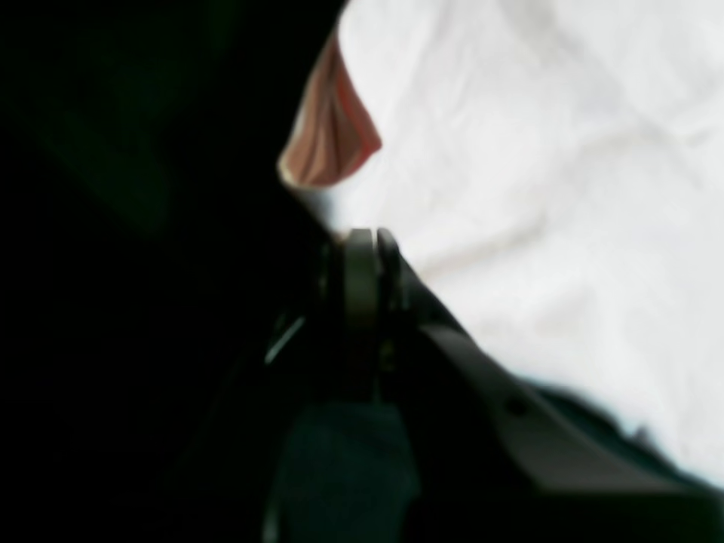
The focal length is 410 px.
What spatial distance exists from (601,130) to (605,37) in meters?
0.037

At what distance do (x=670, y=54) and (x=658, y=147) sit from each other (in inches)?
1.68

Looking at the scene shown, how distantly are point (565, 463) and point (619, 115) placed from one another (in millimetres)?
170

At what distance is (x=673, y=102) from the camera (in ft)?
0.604

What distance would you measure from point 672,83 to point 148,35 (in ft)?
0.690

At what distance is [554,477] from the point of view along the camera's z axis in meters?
0.052

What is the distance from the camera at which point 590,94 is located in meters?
0.169

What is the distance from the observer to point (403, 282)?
96mm

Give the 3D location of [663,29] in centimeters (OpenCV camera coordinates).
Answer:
(13.2, -10.7, 18.3)

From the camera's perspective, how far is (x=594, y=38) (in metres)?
0.167

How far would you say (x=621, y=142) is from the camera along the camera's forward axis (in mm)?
175

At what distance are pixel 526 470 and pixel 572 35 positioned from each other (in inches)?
6.83

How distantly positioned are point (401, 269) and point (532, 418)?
4.5 cm

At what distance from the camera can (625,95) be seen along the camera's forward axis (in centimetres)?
17.5

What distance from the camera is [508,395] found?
0.068 metres

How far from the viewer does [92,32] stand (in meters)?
0.110

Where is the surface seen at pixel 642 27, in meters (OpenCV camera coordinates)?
(0.120, -0.105, 0.178)

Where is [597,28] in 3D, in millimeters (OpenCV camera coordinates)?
(95, -98, 168)
